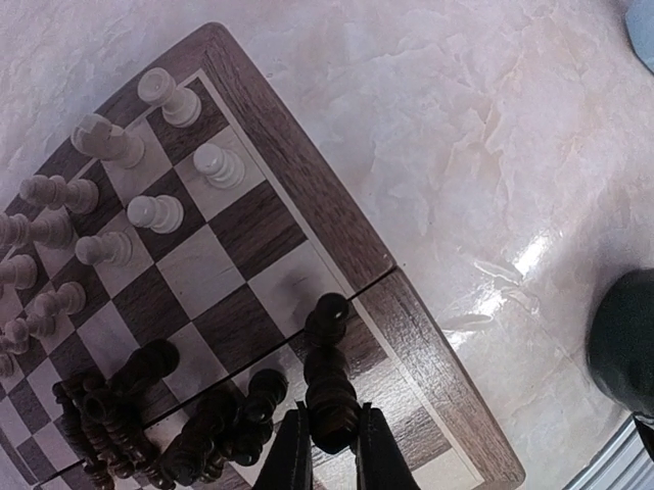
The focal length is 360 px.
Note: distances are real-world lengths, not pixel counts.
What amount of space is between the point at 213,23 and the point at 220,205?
90 millimetres

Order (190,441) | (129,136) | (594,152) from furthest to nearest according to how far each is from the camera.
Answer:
(594,152) > (129,136) > (190,441)

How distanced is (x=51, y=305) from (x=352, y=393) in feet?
0.426

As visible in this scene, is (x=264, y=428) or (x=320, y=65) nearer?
(x=264, y=428)

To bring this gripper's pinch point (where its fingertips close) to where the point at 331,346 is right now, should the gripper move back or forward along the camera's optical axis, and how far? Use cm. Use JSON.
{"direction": "forward", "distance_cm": 3.9}

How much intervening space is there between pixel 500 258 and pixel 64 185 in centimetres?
20.4

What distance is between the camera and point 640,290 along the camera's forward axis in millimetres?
136

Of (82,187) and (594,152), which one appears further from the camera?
(594,152)

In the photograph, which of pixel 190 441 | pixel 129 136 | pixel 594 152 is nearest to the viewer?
pixel 190 441

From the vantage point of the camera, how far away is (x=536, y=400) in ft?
0.550

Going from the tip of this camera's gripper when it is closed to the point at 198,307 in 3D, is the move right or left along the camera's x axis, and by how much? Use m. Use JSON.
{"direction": "left", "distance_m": 0.056}

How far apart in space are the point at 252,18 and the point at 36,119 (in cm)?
15.4

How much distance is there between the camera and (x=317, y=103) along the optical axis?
0.549ft

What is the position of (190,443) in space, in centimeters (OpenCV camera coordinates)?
(-4.8, 6.9, 10.7)

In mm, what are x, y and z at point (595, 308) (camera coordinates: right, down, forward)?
(153, 36, 166)

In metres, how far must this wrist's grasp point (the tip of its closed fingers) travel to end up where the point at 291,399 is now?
0.055

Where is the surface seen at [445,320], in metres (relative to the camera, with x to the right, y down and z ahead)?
(0.057, 0.036, 0.168)

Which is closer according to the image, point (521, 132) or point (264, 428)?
point (264, 428)

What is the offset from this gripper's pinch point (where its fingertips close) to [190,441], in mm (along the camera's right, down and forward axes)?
(-50, 18, 14)

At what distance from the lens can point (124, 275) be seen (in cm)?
14.5

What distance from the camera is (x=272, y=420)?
0.475 ft

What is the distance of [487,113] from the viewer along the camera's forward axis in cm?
16.6

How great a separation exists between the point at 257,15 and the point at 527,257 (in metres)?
0.193

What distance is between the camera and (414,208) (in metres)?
0.167

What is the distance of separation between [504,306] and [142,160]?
0.187 metres

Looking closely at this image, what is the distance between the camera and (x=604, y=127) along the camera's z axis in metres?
0.164

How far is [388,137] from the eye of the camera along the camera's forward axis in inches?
6.57
